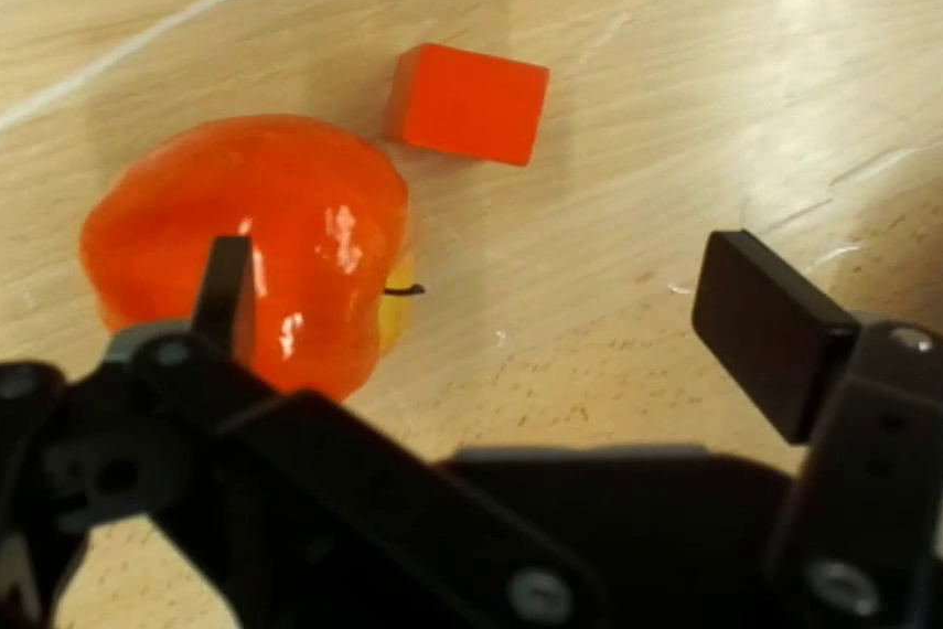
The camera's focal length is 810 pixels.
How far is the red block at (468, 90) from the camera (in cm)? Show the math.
Physical size ≈ 2.7 cm
Opposite edges: (455, 155), (477, 53)
Size in pixels = √((477 - 455)² + (155 - 53)²) = 104 px
Depth = focal length · physical size / size in pixels = 810 · 2.7 / 104 = 21.0 cm
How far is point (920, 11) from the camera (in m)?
0.26
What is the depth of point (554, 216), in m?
0.26
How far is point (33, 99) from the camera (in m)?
0.24
